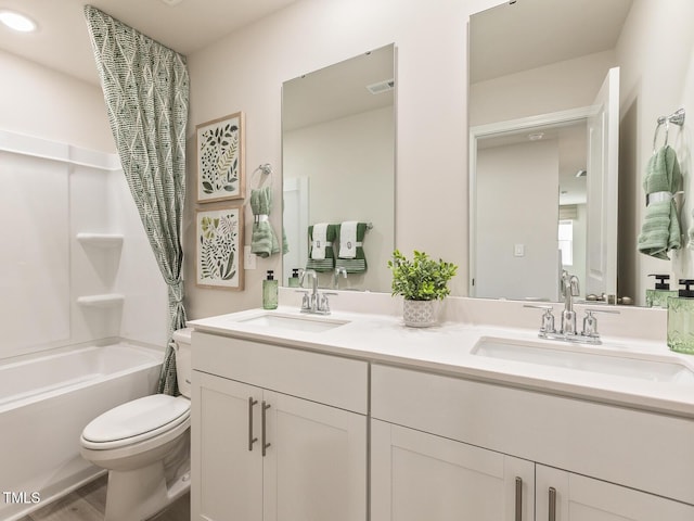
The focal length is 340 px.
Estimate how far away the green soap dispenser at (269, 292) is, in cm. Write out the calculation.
Edges: (270, 269), (270, 309)
Physical size ≈ 20.5 cm
Size in the image = 309 - 269 = 40 px
Distance = focal length · physical size / size in the image = 340 · 20.5 / 40 = 174.2 cm
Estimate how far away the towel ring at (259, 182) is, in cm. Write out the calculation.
Edges: (271, 164), (245, 198)
Physical size ≈ 24.3 cm
Size in the image = √((271 - 245)² + (198 - 164)²) = 43 px
Distance = focal length · physical size / size in the image = 340 · 24.3 / 43 = 192.1 cm
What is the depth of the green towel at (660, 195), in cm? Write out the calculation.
Edges: (670, 145), (659, 258)
Physical size ≈ 33.9 cm
Size in the image = √((670 - 659)² + (258 - 145)²) = 114 px
Distance = focal length · physical size / size in the image = 340 · 33.9 / 114 = 101.1 cm
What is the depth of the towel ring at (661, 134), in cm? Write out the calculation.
Edges: (659, 116), (654, 153)
Physical size ≈ 11.4 cm
Size in the image = √((659 - 654)² + (153 - 116)²) = 37 px
Distance = focal length · physical size / size in the image = 340 · 11.4 / 37 = 104.8 cm
